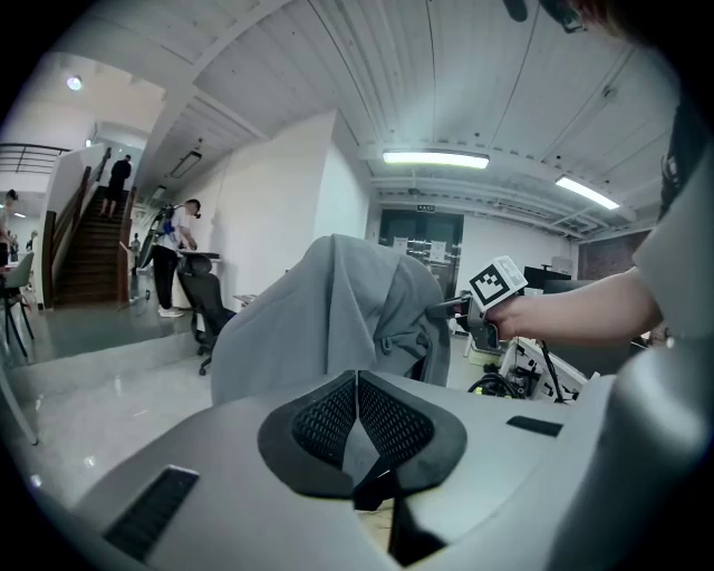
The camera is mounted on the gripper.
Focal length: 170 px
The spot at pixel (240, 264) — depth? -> Approx. 6.3 feet.
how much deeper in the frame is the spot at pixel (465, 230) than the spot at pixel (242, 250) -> Approx. 4.6 feet.
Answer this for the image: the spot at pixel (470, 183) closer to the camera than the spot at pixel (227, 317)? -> Nope.
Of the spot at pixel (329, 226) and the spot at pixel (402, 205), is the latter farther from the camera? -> Yep.
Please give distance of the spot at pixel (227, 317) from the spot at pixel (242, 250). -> Approx. 3.3 feet.
